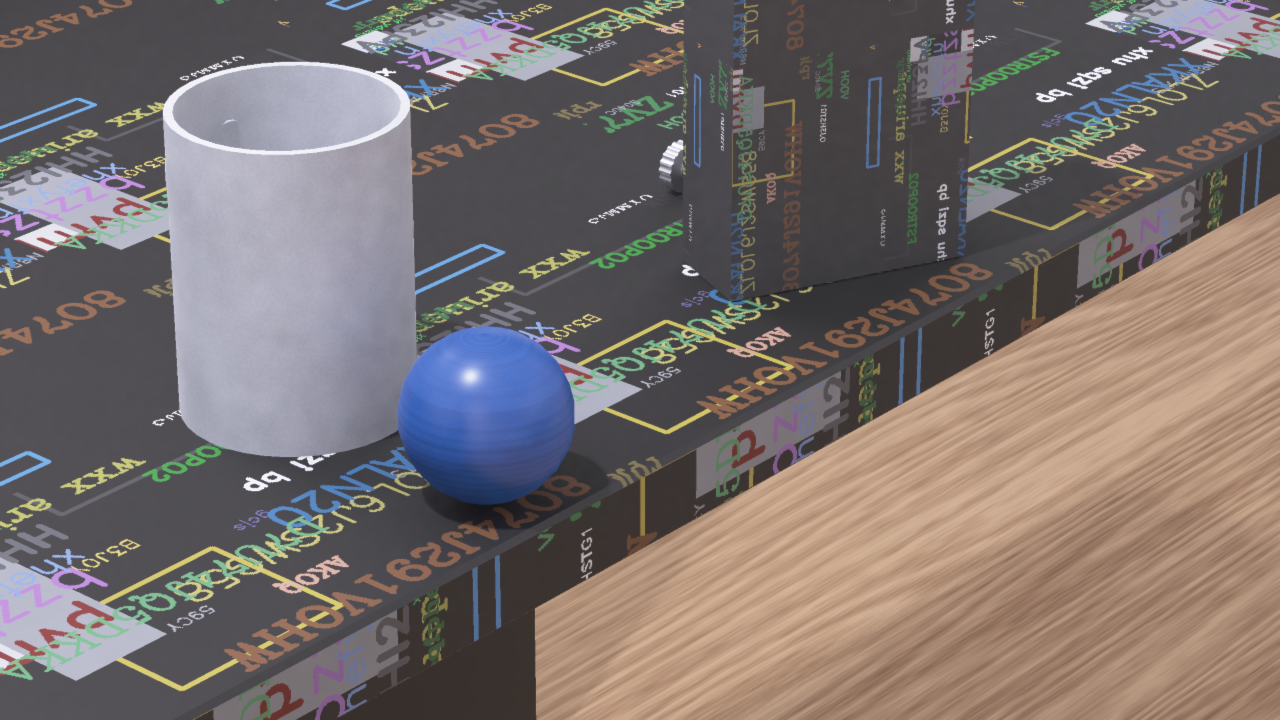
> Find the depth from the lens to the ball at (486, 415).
The scene depth at the ball at (486, 415) is 1.23m.
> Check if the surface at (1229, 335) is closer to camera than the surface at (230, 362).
nope
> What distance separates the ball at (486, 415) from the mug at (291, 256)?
A straight line from the ball at (486, 415) to the mug at (291, 256) would be 0.09m long.
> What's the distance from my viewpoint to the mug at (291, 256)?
From the lens, the mug at (291, 256) is about 1.26m away.
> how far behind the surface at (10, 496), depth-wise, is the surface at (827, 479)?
Along the depth axis, the surface at (827, 479) lies beyond the surface at (10, 496) by 1.61m.
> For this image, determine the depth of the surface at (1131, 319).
The surface at (1131, 319) appears at a camera distance of 3.12m.
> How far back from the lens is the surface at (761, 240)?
Measured from the camera, the surface at (761, 240) is 1.39m away.
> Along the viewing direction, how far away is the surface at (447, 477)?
The scene depth at the surface at (447, 477) is 1.24m.
